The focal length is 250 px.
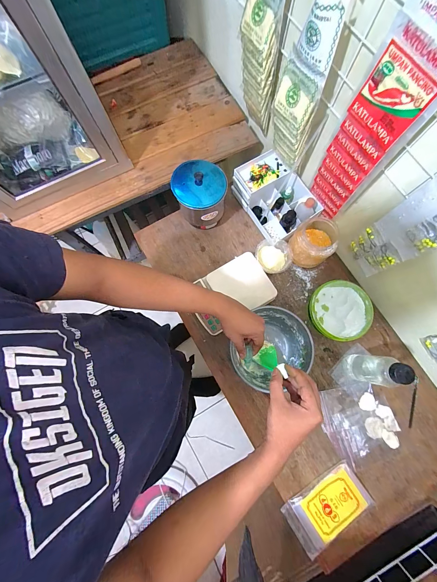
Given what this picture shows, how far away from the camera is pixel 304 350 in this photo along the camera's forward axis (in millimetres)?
620

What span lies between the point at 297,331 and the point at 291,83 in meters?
0.54

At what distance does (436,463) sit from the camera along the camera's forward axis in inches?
23.55

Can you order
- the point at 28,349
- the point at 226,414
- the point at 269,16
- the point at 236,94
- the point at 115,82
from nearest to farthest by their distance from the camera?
the point at 28,349, the point at 269,16, the point at 115,82, the point at 236,94, the point at 226,414

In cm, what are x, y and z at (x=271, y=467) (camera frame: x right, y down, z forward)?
(7.6, 25.7, 35.6)

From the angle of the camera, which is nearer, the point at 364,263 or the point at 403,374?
the point at 403,374

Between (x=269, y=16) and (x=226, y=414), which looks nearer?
(x=269, y=16)

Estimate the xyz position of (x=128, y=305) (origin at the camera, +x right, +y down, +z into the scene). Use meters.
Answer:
(-0.158, 0.025, 0.428)

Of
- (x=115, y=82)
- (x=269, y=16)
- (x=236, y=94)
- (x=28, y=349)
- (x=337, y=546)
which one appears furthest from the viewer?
(x=236, y=94)

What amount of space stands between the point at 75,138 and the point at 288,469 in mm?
981

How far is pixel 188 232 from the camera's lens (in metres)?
0.74

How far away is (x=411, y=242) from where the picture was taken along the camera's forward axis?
1.465ft

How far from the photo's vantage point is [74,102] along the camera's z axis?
1.668ft

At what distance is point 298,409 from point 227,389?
0.32 m

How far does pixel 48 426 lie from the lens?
21.9 centimetres

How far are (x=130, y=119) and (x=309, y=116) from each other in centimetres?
54.5

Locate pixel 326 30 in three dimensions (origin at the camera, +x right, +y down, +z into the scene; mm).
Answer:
(160, -387, 363)

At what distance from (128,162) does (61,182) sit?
0.592ft

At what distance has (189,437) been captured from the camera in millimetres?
1315

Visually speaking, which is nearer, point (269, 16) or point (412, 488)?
point (269, 16)

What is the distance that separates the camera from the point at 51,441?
21.6 cm

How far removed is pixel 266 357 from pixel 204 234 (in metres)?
0.40

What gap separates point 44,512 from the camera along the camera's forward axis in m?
0.19
